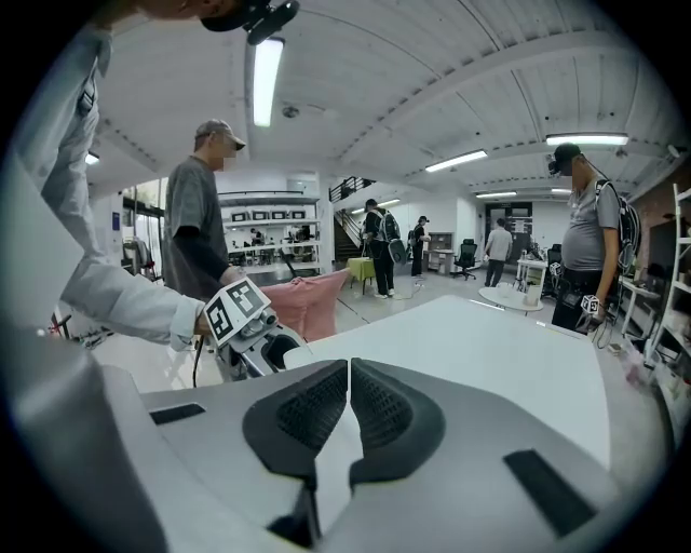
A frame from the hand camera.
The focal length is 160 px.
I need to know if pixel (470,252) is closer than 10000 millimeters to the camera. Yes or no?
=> yes
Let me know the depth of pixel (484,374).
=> 25.3 centimeters
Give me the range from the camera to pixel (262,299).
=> 25.7 centimeters
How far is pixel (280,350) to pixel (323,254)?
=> 350.5 centimeters
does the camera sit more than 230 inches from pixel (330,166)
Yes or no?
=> no
